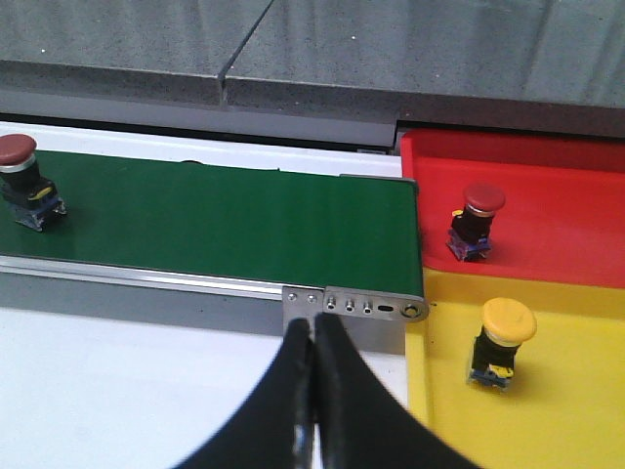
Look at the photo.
To grasp the yellow tray at x=576, y=392, the jaws have to slide right.
Depth-wise, along the approach, the yellow tray at x=576, y=392 lies in front of the fingers by 0.214 m.
In this camera frame, the fingers aim at the yellow tray at x=576, y=392 once they move down.
